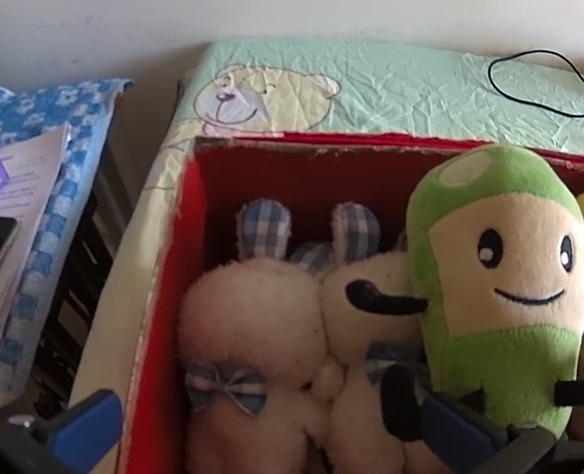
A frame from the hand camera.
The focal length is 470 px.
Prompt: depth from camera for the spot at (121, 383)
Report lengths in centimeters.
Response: It's roughly 28.7 centimeters from the lens.

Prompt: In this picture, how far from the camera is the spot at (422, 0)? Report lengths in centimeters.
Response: It's roughly 51.2 centimeters from the lens.

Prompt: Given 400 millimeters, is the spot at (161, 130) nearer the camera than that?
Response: no

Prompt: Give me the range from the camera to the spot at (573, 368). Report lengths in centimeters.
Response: It's about 14.2 centimeters away.

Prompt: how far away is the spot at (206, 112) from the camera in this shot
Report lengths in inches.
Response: The spot at (206, 112) sits about 18.3 inches away.

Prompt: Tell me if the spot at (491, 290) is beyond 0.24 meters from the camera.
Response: no

